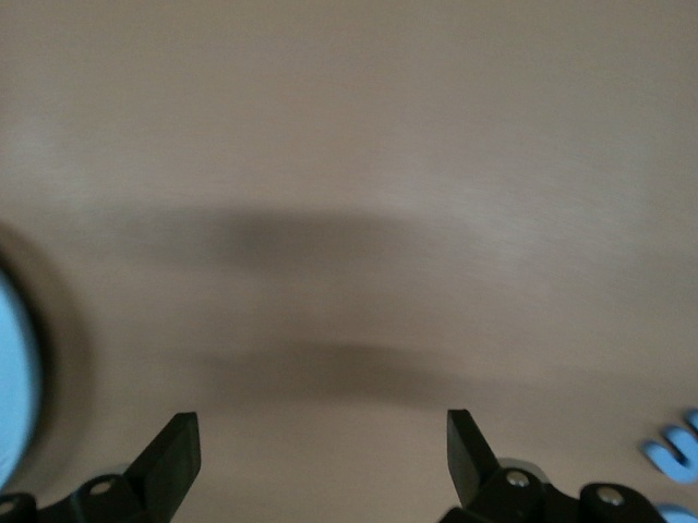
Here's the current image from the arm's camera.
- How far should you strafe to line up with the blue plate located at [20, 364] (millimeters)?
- left 186 millimeters
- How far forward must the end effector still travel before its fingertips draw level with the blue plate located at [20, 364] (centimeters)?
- 8.7 centimeters
